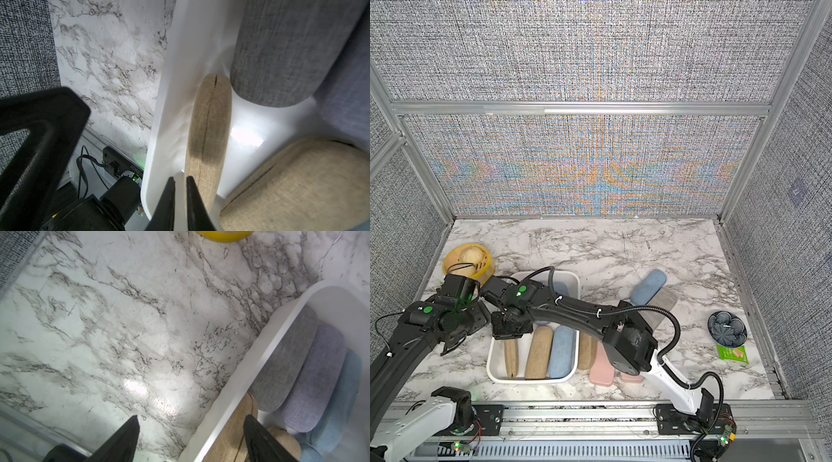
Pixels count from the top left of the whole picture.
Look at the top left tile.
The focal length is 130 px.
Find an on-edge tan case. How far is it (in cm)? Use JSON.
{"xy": [207, 128], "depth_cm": 9.9}
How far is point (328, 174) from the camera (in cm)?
9.1
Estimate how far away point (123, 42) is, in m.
0.181
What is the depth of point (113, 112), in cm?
23.8
